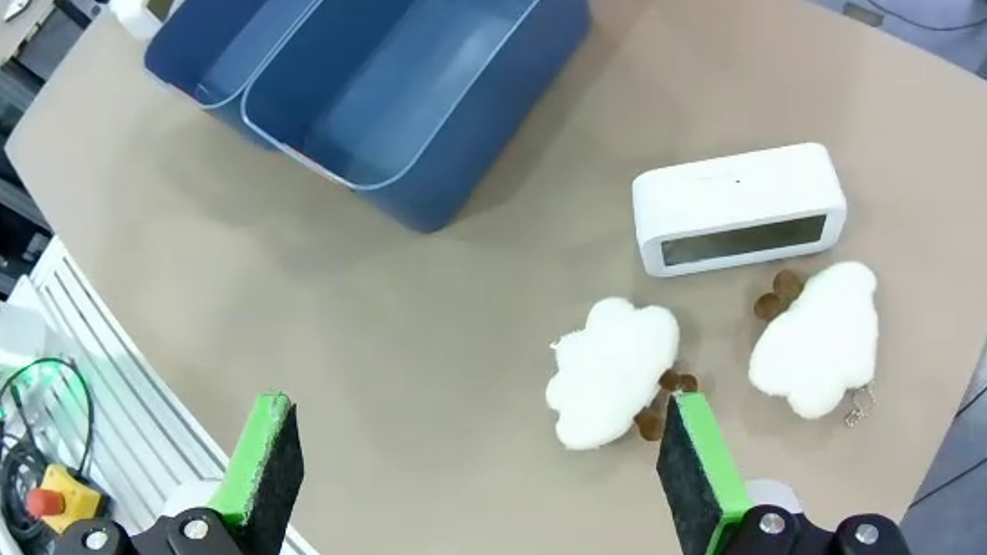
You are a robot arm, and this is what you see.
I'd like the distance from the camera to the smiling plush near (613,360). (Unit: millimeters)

399 millimeters.

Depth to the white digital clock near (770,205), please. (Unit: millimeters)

368 millimeters.

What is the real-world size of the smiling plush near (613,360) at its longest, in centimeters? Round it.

10 centimeters.

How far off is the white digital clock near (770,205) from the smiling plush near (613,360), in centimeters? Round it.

14 centimeters.

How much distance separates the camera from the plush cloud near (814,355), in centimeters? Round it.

35 centimeters.

